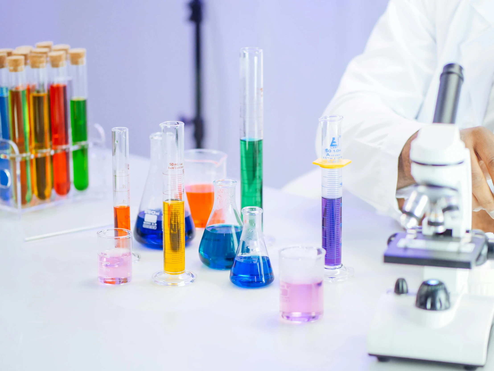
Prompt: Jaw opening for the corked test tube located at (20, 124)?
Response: 0.024 m

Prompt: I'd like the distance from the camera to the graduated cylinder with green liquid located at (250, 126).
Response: 1.083 m

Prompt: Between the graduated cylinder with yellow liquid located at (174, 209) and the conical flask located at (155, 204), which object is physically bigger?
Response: the graduated cylinder with yellow liquid

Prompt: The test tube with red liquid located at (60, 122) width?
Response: 0.023 m

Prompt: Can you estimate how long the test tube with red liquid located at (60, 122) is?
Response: 0.197 m

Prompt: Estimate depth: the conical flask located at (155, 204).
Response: 1.097 m

